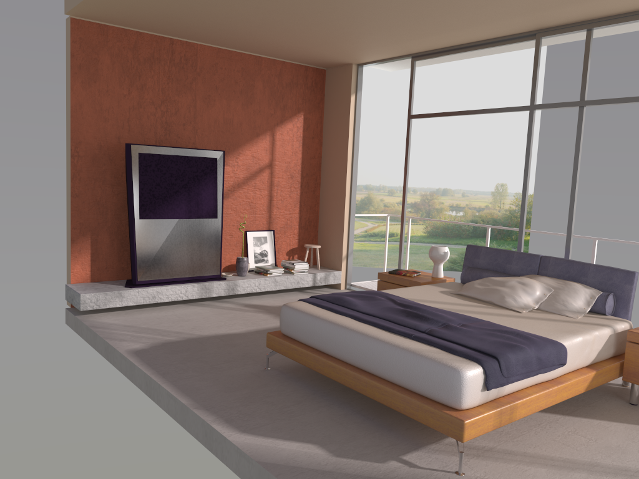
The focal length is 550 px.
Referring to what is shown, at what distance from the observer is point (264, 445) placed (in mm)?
3254

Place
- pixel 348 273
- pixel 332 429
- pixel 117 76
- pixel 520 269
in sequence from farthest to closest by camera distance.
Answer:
pixel 348 273 → pixel 117 76 → pixel 520 269 → pixel 332 429

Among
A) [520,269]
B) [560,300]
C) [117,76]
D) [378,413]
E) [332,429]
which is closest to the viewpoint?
[332,429]

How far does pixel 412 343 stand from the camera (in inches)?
138

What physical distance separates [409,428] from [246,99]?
5.05m

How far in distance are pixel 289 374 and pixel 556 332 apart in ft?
6.66

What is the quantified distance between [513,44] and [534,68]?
2.38 ft

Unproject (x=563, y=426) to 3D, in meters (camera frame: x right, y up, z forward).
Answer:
(1.64, -1.26, 3.72)

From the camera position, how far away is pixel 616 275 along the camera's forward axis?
4.63m

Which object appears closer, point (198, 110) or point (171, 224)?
point (171, 224)

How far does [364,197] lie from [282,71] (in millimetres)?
17257

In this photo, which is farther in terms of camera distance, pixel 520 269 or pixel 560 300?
pixel 520 269

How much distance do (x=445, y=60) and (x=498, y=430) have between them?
5042 millimetres

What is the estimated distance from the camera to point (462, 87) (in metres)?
24.0

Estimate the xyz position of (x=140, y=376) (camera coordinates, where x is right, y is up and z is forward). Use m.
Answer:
(-1.43, -1.09, 4.42)

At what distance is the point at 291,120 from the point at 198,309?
301 centimetres

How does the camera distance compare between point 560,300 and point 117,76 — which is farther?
point 117,76

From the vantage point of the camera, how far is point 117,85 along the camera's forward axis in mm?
6240

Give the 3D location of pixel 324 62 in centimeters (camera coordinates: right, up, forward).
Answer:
(7, 244, 762)

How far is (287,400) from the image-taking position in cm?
393

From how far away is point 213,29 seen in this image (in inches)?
241

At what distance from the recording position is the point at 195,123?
270 inches

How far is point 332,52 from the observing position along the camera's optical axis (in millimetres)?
6957
